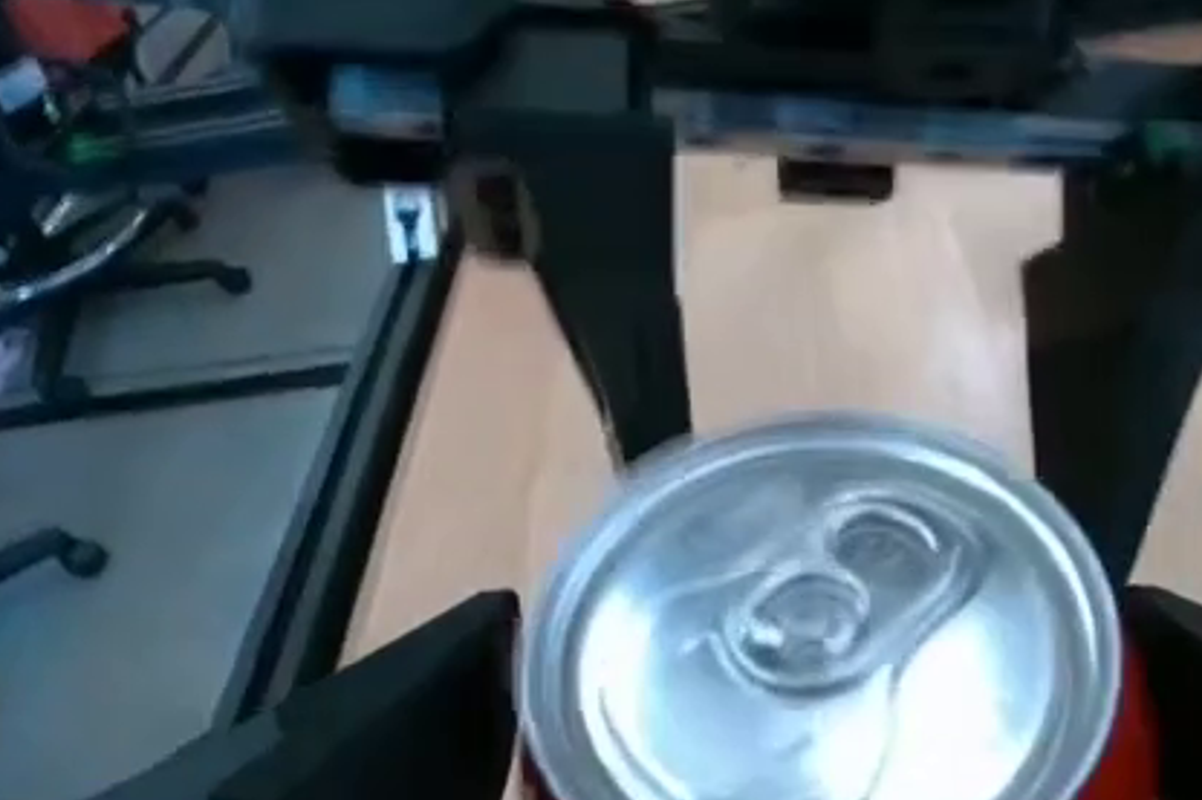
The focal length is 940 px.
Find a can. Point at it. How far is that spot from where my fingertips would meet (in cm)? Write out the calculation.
Where the fingertips would meet: at (823, 650), depth ≈ 10.9 cm
Can: at (836, 749), depth ≈ 7.6 cm
Forward = object depth − fingertip depth = 7.6 − 10.9 = -3.3 cm
Right of the fingertips ≈ -0.2 cm
Down from the fingertips ≈ 0.2 cm
Total distance = √(forward² + right² + down²) = √((-3.3)² + (-0.2)² + 0.2²) = 3.3 cm
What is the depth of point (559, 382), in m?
0.31
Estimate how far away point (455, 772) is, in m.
0.09
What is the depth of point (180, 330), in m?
1.85
